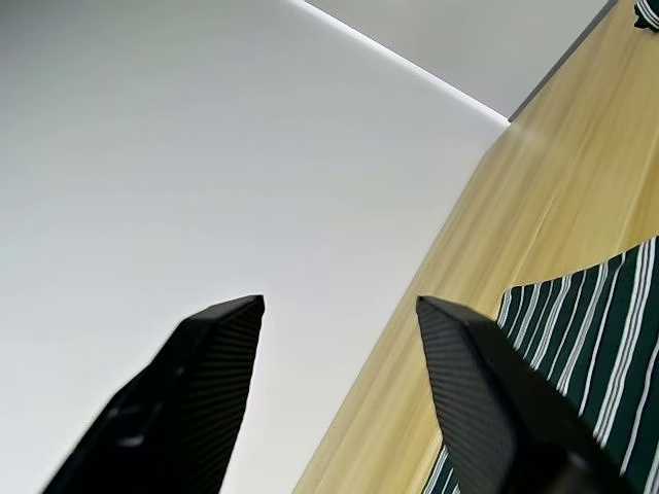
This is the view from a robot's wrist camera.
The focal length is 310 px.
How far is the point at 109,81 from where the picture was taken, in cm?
69.7 centimetres
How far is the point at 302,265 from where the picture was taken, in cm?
65.8 centimetres
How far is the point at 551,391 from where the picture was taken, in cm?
5.7 centimetres
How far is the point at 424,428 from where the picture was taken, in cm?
35.4 centimetres
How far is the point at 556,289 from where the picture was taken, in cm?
27.4 centimetres
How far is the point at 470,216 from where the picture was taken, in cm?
63.2 centimetres
